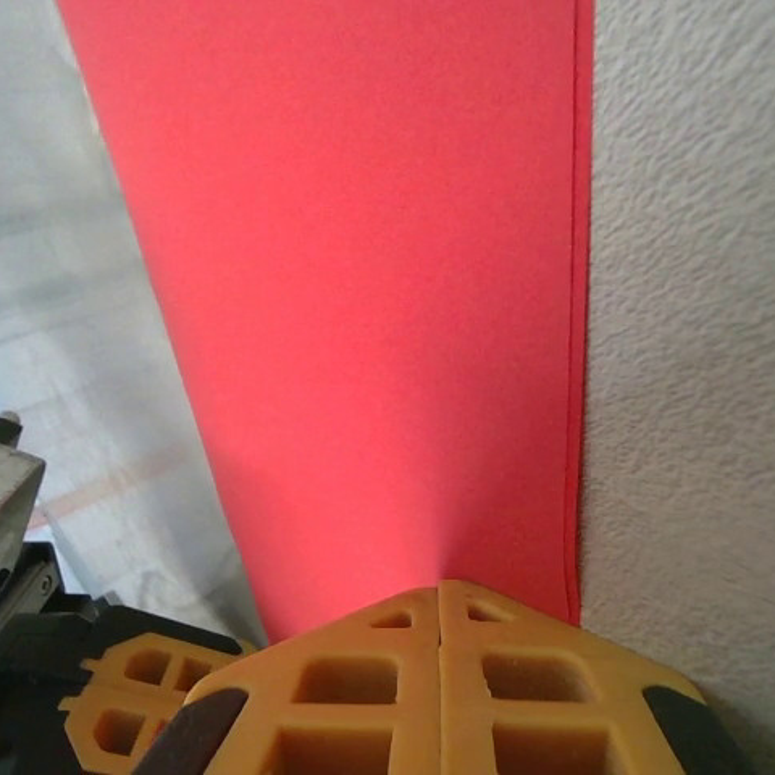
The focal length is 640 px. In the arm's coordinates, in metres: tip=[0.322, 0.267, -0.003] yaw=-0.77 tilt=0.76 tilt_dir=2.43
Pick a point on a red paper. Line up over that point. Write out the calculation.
Red paper: at (354, 178)
Where the gripper would land: (451, 611)
Error right in the picture ≈ -0.014 m
Error up in the picture ≈ 0.060 m
Picture right, in the arm's axes = (cos(yaw), sin(yaw)) = (cos(-0.77), sin(-0.77)) = (0.718, -0.696)
Picture up, in the arm's axes = (-sin(yaw), cos(yaw)) = (0.696, 0.718)
Move = error right × picture right + error up × picture up = -0.014 × (0.718, -0.696) + 0.060 × (0.696, 0.718) = (0.032, 0.053) m
Goal = tip + move = (0.322, 0.267) + (0.032, 0.053) = (0.354, 0.320) m
Length of the move = √(0.032² + 0.053²) = 0.062 m
Lined up before the move (within 0.02 m)? 0.062 ≥ 0.02, so no
